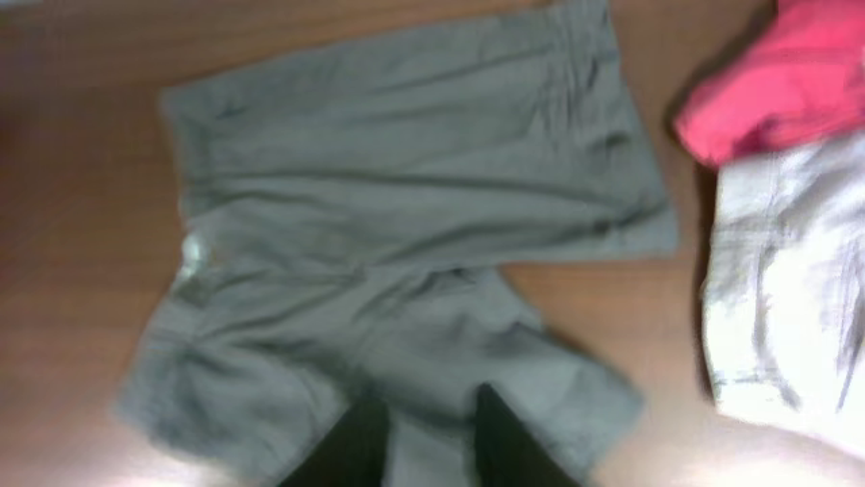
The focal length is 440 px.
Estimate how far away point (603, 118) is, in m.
0.43
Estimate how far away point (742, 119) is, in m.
0.39
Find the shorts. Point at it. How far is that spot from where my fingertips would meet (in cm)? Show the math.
Where the fingertips would meet: at (427, 403), depth ≈ 9.5 cm
Shorts: at (407, 203), depth ≈ 46.9 cm
Forward = object depth - fingertip depth = 46.9 - 9.5 = 37.4 cm
Right of the fingertips ≈ -2.2 cm
Down from the fingertips ≈ -7.6 cm
Straight-line distance = √(forward² + right² + down²) = √(37.4² + (-2.2)² + (-7.6)²) = 38.2 cm
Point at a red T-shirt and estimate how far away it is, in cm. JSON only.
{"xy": [798, 73], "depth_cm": 36.6}
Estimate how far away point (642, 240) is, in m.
0.41
